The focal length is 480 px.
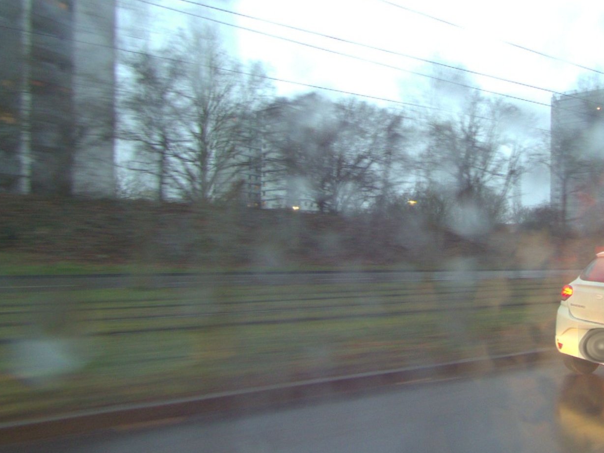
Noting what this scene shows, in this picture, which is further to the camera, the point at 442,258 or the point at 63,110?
the point at 442,258

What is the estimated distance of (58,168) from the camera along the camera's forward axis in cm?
2795

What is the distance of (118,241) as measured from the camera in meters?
24.5

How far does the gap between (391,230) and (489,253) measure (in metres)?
7.12

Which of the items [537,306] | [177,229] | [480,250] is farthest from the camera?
[480,250]

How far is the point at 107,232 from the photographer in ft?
82.6

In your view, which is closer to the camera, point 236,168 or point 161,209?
point 236,168

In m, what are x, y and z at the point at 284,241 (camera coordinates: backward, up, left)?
(-27.96, -0.85, 0.94)

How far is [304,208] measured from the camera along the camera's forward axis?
33006 mm

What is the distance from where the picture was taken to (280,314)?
8.71 meters

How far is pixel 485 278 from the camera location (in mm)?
18566

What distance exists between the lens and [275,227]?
95.6ft

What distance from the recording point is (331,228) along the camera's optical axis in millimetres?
30619

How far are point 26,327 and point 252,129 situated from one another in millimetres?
4667

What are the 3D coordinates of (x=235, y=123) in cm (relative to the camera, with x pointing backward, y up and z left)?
(-541, 107, 70)

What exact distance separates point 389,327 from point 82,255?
18.9 metres

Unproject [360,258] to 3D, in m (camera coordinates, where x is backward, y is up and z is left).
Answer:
(-28.34, -1.82, -3.49)

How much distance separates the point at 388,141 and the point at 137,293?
26340 mm

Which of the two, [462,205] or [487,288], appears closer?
[487,288]

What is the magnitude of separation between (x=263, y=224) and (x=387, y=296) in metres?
18.6

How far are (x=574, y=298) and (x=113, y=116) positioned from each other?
21861mm

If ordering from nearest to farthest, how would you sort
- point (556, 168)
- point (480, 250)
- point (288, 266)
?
point (288, 266) < point (480, 250) < point (556, 168)

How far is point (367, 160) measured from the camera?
1401 inches
